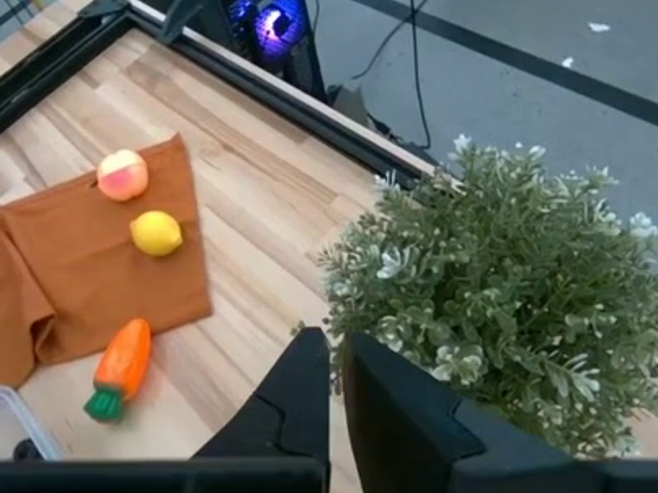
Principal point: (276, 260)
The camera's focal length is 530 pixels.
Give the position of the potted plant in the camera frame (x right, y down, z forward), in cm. (10.0, 0.4, 24.2)
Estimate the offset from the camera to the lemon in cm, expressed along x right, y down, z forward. (-11.2, -3.5, 50.8)
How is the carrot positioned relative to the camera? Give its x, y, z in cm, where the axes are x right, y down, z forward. (-12.5, 8.0, 45.4)
